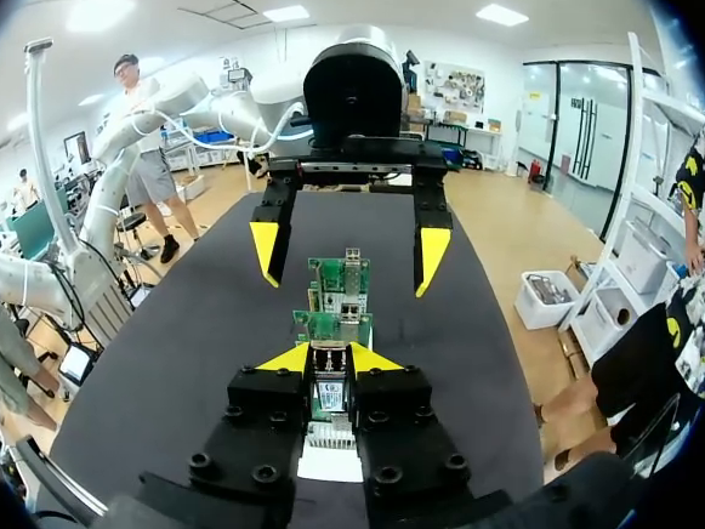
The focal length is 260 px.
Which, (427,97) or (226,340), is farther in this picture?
(427,97)

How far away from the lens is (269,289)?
44.4 centimetres

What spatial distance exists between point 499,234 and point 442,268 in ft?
6.337

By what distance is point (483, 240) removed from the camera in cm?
194.2

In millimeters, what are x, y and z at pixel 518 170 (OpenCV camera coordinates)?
(2897, -1580, 3544)

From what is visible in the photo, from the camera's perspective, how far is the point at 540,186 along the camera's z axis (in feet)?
10.311

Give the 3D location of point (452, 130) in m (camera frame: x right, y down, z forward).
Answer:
(1.605, -2.102, 3.456)

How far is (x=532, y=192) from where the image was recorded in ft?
9.657

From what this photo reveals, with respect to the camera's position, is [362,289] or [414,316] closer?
[362,289]

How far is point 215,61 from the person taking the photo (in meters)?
2.907

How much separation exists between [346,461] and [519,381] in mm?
246

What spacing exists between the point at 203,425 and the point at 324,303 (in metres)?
0.224

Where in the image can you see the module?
(329,397)

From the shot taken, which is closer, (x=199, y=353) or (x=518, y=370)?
(x=518, y=370)

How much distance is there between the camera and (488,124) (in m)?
3.359

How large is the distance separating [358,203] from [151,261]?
216.4 centimetres

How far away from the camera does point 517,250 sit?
71.61 inches

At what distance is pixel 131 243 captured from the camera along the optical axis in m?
2.042
